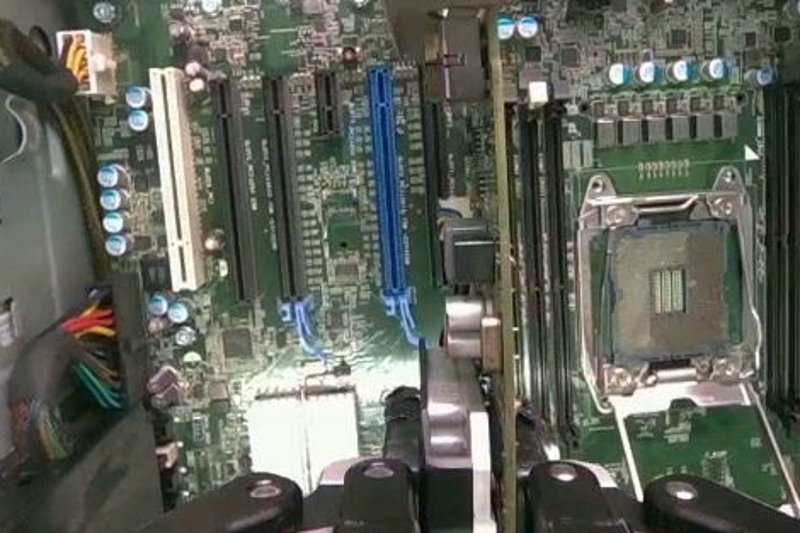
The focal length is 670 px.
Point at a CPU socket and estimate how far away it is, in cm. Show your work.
Pixel: (666, 259)
Edge pixels: (661, 194), (673, 379)
Size in pixels = √((673 − 661)² + (379 − 194)²) = 185 px
Real size ≈ 7.9 cm
Distance from the camera = focal length × real size ÷ size in pixels = 670 × 7.9 ÷ 185 = 28.6 cm
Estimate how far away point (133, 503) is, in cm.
23.3
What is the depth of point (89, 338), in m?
0.240
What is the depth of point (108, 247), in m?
0.261
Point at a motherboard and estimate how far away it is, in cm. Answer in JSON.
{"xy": [286, 174], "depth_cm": 26.2}
